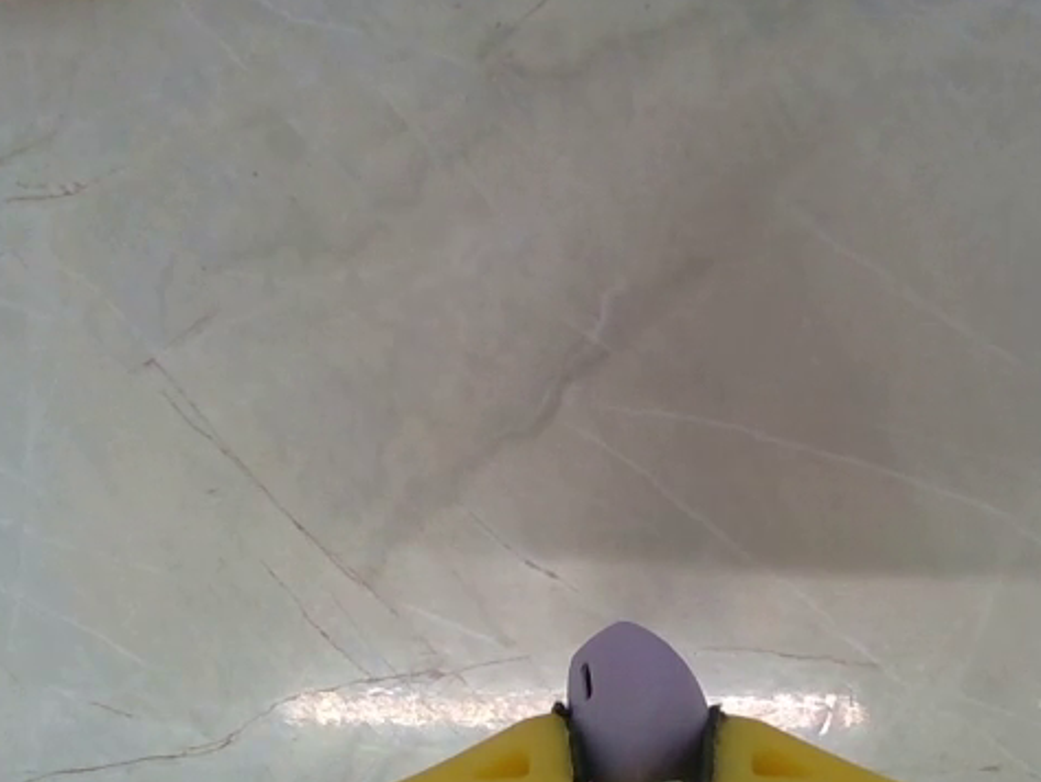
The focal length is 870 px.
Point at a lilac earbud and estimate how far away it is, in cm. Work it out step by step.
Pixel: (635, 704)
Endpoints: (571, 716), (703, 694)
Span in pixels = sqrt((703 - 571)^2 + (716 - 694)^2) = 134 px
Physical span ≈ 1.4 cm
Distance = focal length * physical span / span in pixels = 870 * 1.4 / 134 = 9.1 cm
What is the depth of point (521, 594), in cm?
12.0
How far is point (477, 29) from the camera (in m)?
0.101
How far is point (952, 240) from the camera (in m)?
0.103
